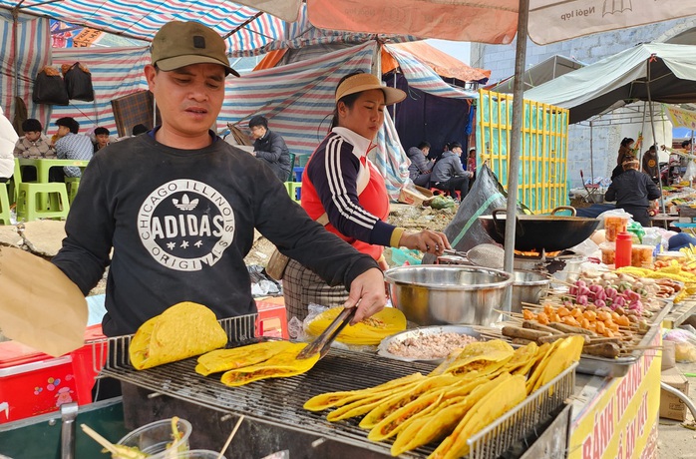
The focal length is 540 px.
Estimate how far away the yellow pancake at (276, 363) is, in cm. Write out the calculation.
Edges: (220, 381), (304, 346)
True size ≈ 24.3 cm
Apparent size = √((304 − 220)² + (381 − 346)²) = 91 px
Depth = focal length × true size ÷ apparent size = 540 × 24.3 ÷ 91 = 144.2 cm
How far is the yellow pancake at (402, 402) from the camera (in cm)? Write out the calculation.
Edges: (360, 427), (458, 376)
True size ≈ 24.6 cm
Apparent size = √((458 − 360)² + (427 − 376)²) = 110 px
Depth = focal length × true size ÷ apparent size = 540 × 24.6 ÷ 110 = 120.8 cm
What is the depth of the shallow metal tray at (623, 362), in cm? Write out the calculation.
Edges: (576, 367), (671, 309)
True size ≈ 38.9 cm
Apparent size = √((671 − 576)² + (367 − 309)²) = 111 px
Depth = focal length × true size ÷ apparent size = 540 × 38.9 ÷ 111 = 189.2 cm
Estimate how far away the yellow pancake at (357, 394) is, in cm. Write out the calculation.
Edges: (303, 406), (424, 379)
True size ≈ 28.8 cm
Apparent size = √((424 − 303)² + (406 − 379)²) = 124 px
Depth = focal length × true size ÷ apparent size = 540 × 28.8 ÷ 124 = 125.4 cm
